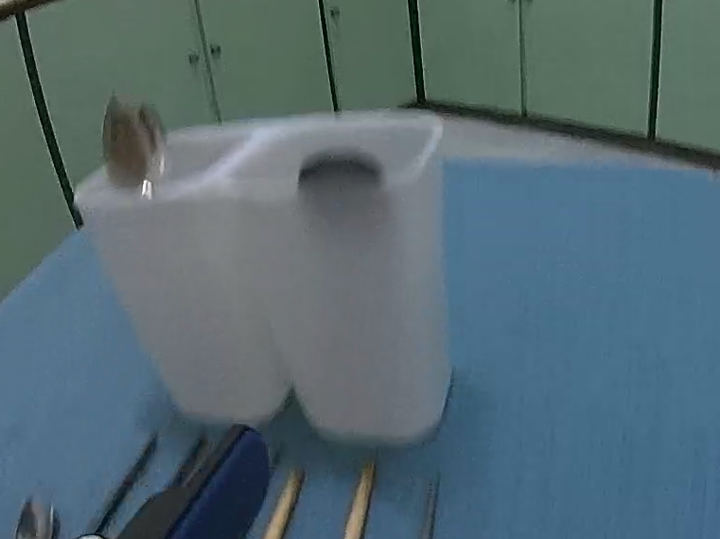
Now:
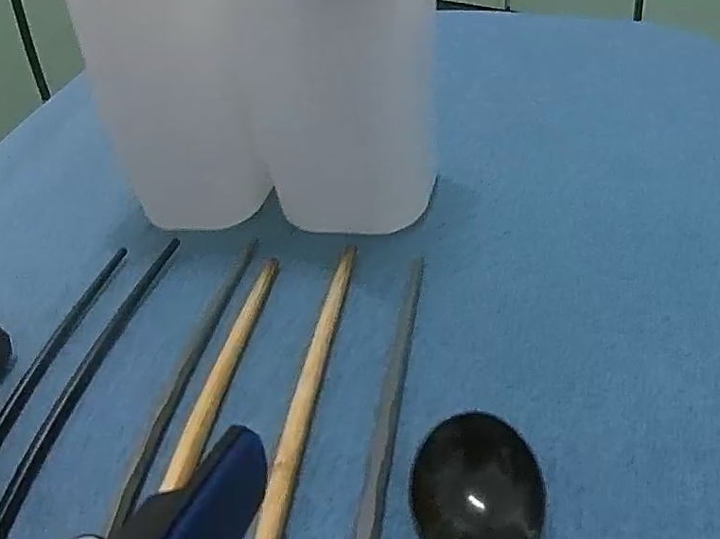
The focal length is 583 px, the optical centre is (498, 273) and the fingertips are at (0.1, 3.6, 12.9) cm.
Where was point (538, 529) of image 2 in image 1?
out of view
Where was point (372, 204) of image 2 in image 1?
[391, 418]
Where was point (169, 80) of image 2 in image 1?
[191, 301]
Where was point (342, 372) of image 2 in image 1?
out of view
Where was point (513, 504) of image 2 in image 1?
out of view
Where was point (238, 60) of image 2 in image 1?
[257, 286]
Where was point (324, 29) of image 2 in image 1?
[340, 276]
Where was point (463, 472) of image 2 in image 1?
out of view
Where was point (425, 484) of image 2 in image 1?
out of view
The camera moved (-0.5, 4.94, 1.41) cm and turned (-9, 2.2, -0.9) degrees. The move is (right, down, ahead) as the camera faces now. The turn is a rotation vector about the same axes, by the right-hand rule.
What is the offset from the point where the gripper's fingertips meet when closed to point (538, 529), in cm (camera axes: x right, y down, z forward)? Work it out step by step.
In image 1: out of view, so can't triangulate
Estimated depth: about 13.2 cm
Right of the camera: about 1.0 cm
Down from the camera: about 6.2 cm
From the fingertips = (right, down, depth) - fingertips = (1.0, 6.2, 13.2) - (0.1, 3.6, 12.9) = (0.9, 2.6, 0.3) cm
Between the fingers? no
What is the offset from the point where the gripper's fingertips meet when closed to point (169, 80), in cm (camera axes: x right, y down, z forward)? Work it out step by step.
In image 1: (191, 301)
Lens distortion: too large to triangulate
Estimated depth: about 18.7 cm
Right of the camera: about -12.5 cm
Down from the camera: about -7.3 cm
From the fingertips = (right, down, depth) - fingertips = (-12.5, -7.3, 18.7) - (0.1, 3.6, 12.9) = (-12.6, -10.9, 5.8) cm
Between the fingers? no
